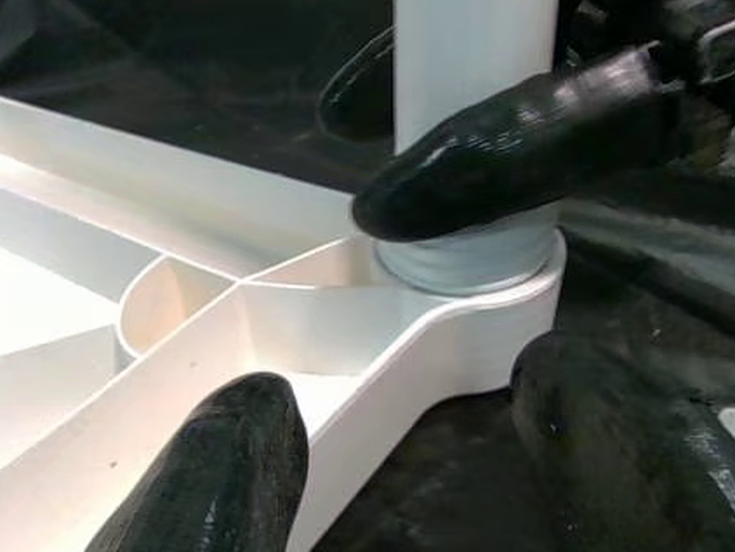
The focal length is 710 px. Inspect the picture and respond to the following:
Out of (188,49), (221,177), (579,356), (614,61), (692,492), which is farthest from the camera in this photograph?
(188,49)

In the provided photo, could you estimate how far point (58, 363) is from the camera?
0.18 metres

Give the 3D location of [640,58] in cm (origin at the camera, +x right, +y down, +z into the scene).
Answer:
(5.7, -4.6, 15.2)

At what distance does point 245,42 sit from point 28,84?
135mm

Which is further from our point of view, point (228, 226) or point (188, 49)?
point (188, 49)

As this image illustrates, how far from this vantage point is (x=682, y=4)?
152 millimetres

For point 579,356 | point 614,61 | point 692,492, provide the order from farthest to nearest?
point 614,61 → point 579,356 → point 692,492

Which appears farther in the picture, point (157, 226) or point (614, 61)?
point (157, 226)

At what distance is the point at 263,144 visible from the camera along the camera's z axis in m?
0.34

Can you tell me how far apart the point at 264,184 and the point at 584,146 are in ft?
0.38

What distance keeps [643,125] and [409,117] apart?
5.3cm

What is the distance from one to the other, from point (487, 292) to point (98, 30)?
357 millimetres

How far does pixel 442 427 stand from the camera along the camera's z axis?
200 mm

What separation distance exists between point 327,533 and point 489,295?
0.07 meters

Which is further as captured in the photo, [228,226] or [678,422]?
[228,226]

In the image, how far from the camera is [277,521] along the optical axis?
0.261ft

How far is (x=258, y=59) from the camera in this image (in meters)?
0.39

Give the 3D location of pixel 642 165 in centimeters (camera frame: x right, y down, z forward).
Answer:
(6.1, -2.5, 16.0)

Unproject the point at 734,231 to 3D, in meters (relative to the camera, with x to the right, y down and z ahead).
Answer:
(0.130, -0.015, 0.253)

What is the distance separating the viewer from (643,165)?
161 millimetres

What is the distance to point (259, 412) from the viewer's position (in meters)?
0.09

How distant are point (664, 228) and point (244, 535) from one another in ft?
0.76

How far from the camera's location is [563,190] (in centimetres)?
15.7
